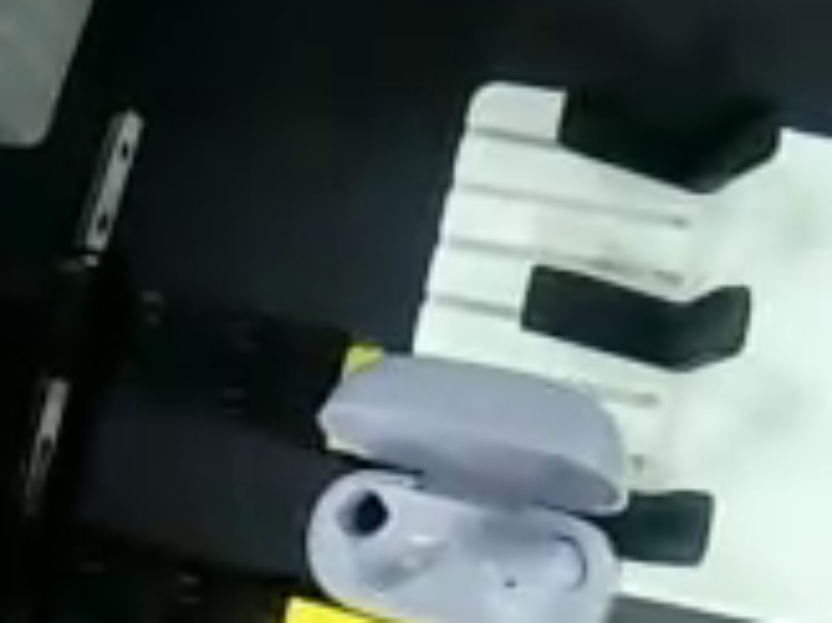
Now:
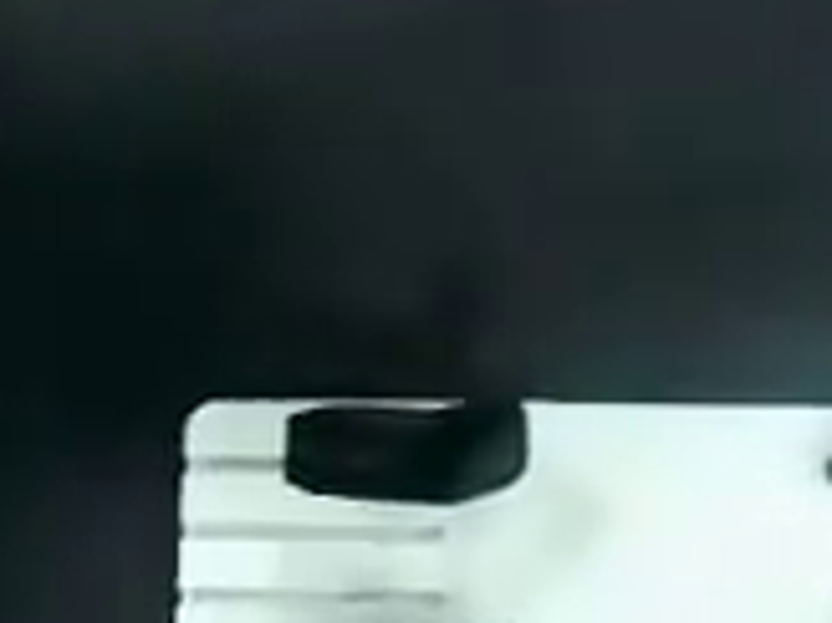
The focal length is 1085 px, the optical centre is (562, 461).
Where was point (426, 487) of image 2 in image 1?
[680, 170]
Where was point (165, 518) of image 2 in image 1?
[438, 173]
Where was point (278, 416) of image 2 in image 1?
[554, 100]
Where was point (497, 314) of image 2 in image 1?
[758, 56]
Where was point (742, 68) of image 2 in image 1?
out of view
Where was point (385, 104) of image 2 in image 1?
out of view
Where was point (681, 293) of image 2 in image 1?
out of view
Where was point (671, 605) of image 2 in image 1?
out of view
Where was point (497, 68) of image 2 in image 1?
out of view
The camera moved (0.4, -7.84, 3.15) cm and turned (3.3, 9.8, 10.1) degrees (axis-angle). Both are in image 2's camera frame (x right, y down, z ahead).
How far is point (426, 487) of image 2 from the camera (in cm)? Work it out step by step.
Same point in image 1: (680, 170)
Lens distortion: too large to triangulate
Depth ≈ 29.2 cm
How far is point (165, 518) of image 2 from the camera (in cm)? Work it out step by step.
Same point in image 1: (438, 173)
Lens distortion: too large to triangulate
Depth ≈ 31.3 cm
